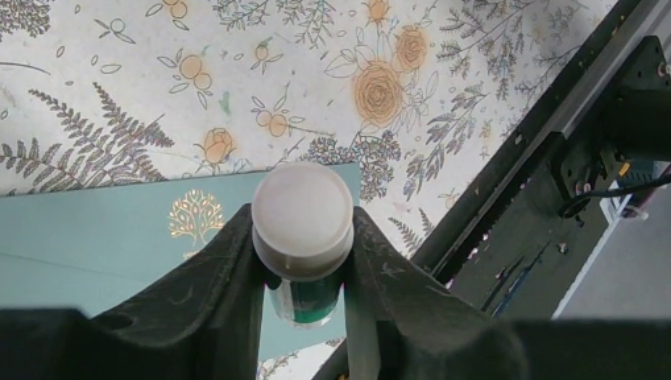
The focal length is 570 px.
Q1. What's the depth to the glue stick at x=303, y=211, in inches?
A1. 4.3

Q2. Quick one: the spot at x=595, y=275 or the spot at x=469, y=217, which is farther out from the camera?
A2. spot at x=595, y=275

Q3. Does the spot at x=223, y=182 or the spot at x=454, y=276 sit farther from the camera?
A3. spot at x=454, y=276

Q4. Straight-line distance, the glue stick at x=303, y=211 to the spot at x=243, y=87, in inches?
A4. 8.3

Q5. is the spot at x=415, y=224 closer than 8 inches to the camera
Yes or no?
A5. No

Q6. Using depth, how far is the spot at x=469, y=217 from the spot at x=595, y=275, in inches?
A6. 7.2

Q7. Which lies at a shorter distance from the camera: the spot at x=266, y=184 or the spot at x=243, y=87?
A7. spot at x=266, y=184

